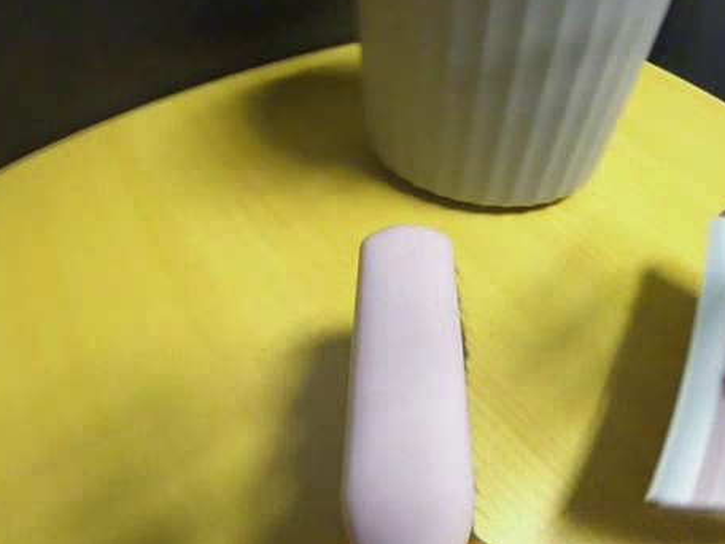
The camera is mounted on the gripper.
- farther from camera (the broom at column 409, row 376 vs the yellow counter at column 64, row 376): The yellow counter
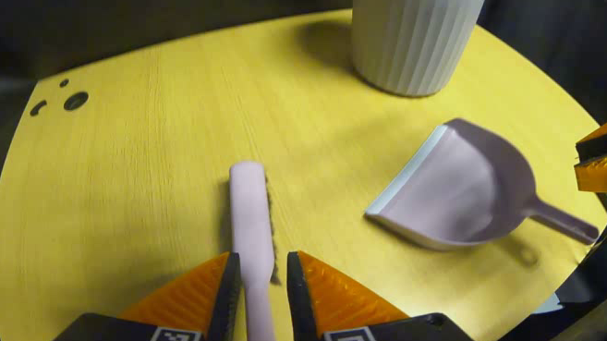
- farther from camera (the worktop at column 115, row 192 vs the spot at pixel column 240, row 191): The worktop at column 115, row 192
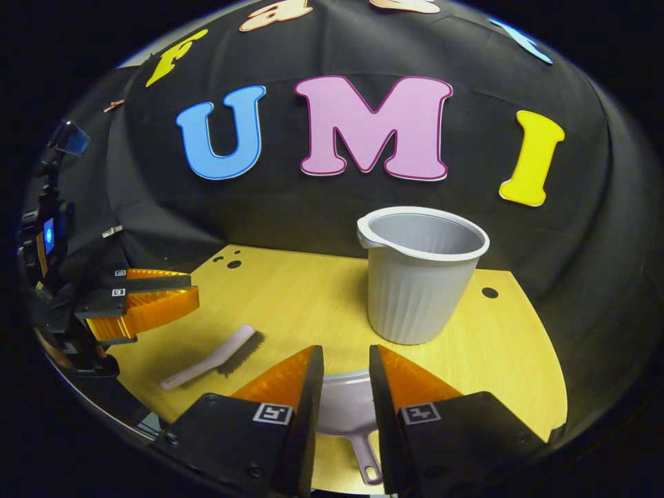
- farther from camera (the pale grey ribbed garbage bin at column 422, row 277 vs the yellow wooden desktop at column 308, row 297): The yellow wooden desktop
